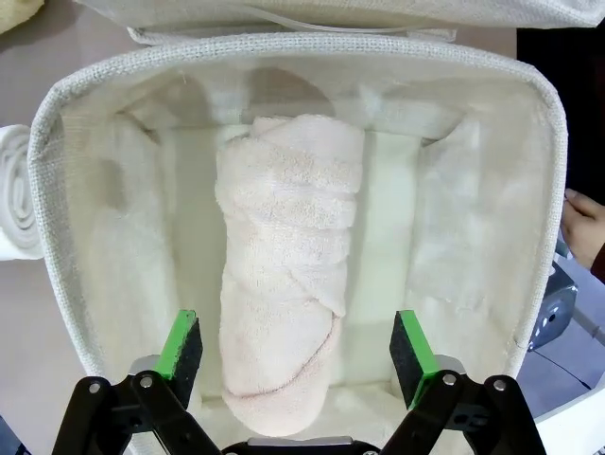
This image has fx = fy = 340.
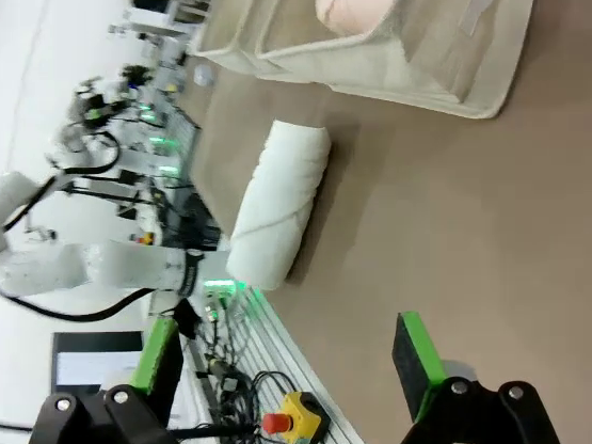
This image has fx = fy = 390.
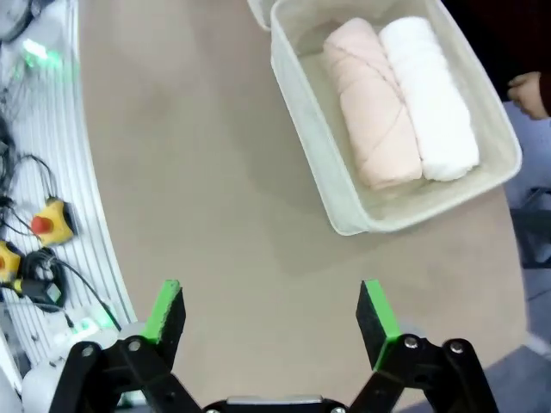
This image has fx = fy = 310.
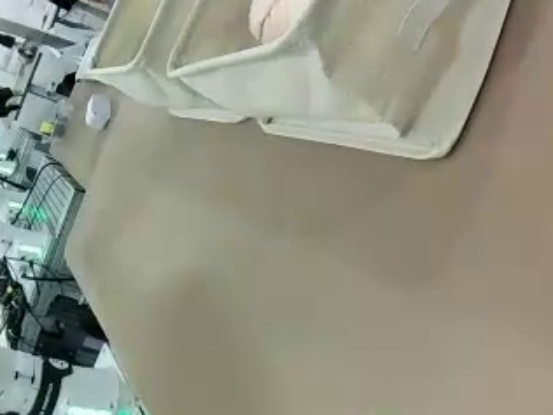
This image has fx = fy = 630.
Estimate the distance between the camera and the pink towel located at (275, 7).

53.7cm

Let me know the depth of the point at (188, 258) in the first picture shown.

22.9cm

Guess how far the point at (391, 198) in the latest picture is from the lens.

44.2cm

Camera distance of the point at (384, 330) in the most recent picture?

39.8cm

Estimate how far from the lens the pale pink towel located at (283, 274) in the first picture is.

16.8cm

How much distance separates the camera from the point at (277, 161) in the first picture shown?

14.8cm

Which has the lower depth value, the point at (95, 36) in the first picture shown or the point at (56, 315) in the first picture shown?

The point at (95, 36) in the first picture shown

